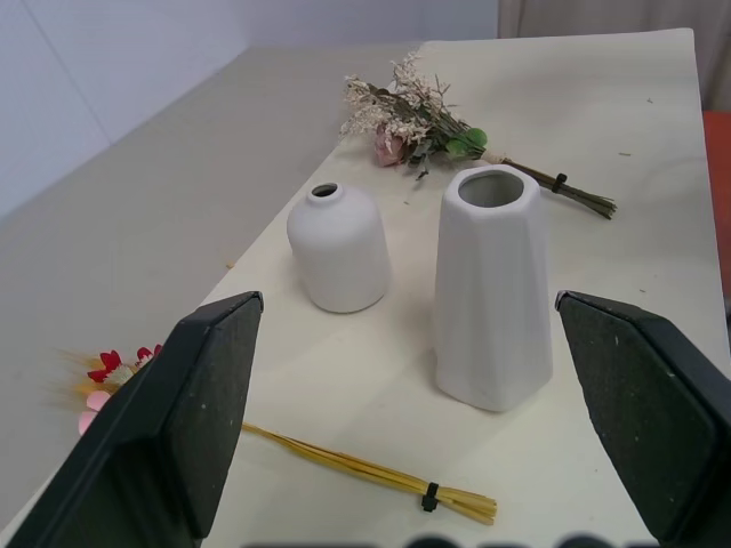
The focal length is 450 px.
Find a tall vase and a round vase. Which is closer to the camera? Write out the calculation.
Tall vase: pixel (493, 305), depth ≈ 21.0 cm
Round vase: pixel (336, 236), depth ≈ 27.6 cm
Depths: 21.0 < 27.6
Closer: tall vase
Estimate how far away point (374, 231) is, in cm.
28.7
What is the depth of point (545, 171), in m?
0.41
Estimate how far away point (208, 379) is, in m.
0.07
